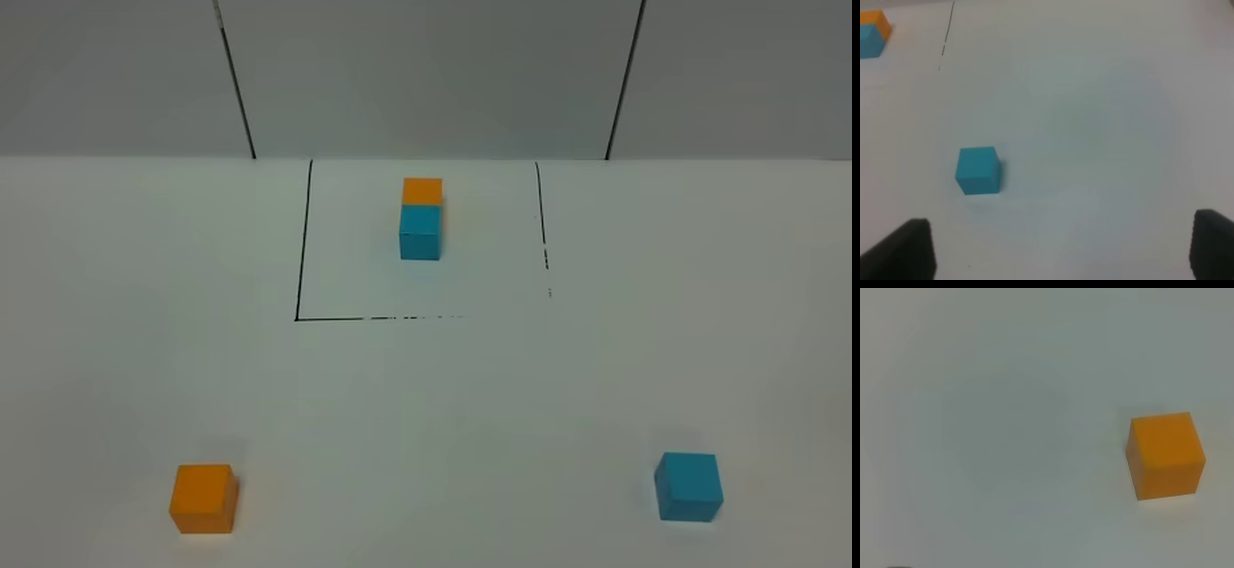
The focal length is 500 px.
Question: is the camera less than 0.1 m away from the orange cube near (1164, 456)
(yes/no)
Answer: No.

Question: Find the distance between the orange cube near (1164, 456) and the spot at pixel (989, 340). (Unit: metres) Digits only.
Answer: 0.176

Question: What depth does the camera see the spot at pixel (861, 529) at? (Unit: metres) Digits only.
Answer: 0.315

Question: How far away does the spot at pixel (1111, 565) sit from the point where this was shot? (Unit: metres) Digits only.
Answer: 0.297

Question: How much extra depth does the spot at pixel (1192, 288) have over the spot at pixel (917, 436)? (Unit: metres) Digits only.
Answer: 0.074

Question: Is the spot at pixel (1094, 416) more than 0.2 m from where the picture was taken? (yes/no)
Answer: Yes.

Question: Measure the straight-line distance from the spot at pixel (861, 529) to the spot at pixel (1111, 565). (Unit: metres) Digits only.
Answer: 0.152

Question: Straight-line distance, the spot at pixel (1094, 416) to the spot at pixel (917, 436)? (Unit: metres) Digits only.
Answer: 0.124

